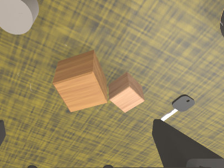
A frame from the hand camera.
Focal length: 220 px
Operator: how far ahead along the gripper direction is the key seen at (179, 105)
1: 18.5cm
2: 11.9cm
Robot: 2
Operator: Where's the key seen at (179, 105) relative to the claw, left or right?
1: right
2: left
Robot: 1
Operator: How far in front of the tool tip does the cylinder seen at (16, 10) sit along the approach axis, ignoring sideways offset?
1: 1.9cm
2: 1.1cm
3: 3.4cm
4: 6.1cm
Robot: 4
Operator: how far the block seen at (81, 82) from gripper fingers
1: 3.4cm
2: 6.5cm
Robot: 2
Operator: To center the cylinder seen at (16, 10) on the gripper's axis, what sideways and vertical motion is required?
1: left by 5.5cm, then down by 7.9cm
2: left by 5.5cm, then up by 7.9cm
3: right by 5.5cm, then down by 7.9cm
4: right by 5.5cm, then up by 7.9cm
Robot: 2
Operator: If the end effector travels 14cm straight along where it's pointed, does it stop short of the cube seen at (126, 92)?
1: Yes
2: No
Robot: 2
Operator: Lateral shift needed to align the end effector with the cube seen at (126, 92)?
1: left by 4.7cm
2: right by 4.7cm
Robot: 2
